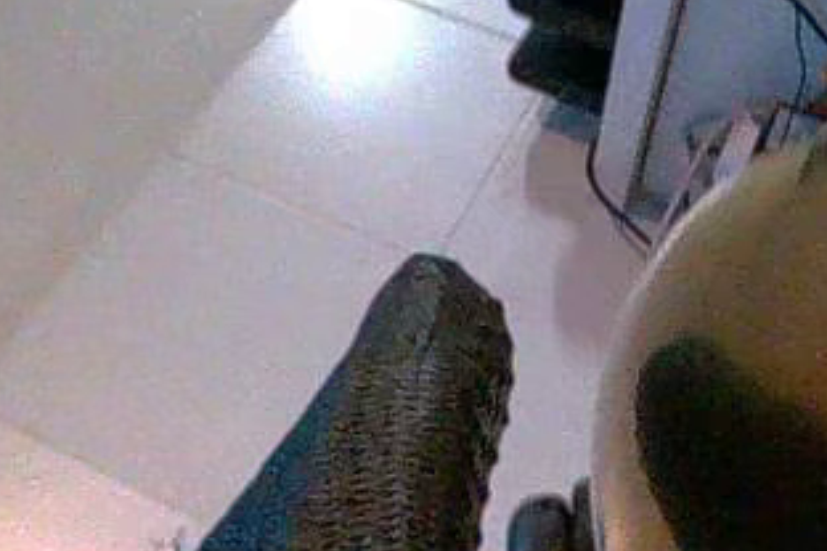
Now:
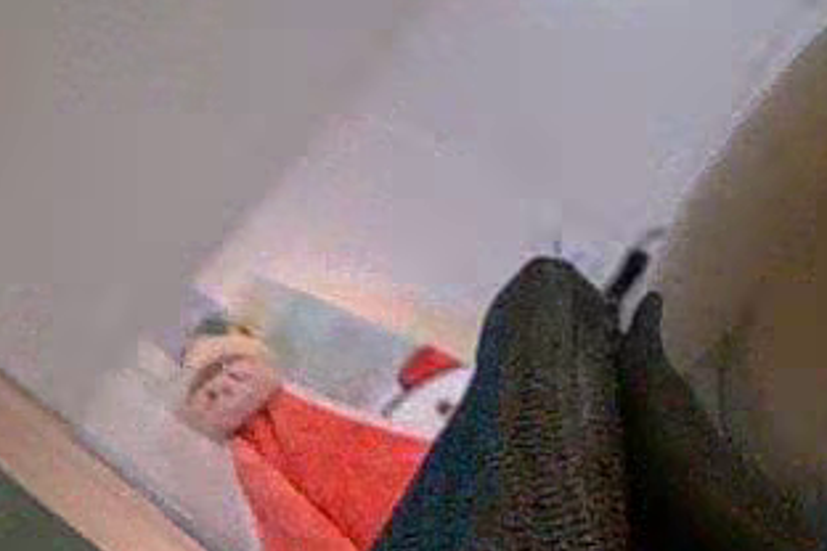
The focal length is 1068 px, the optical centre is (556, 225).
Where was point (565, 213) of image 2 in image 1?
[189, 514]
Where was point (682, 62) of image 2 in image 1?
[308, 341]
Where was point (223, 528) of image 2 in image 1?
out of view
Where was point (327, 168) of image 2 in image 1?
out of view
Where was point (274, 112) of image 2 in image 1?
out of view
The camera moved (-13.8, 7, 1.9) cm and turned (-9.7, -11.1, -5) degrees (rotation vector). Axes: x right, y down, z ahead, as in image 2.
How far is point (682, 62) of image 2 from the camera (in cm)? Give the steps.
In image 1: (308, 341)
Lens distortion: small
Corrected for the turn = (308, 341) rotated by (9.7, 11.1, 5) degrees = (519, 146)
Shift in x = 519 - 682 = -163 px
Pixels from centre = 519 - 556 = -37 px
Depth = (focal length * move right - pixels from centre * move ahead) / shift = (1068 * (-13.8) - (-37) * 1.9) / (-163) = (-14738.4 - (-70.3)) / (-163) = -14668.1 / (-163) = 90.0 cm
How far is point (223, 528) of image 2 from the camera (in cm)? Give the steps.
In image 1: out of view, so can't triangulate
Estimated depth ≈ 78.3 cm
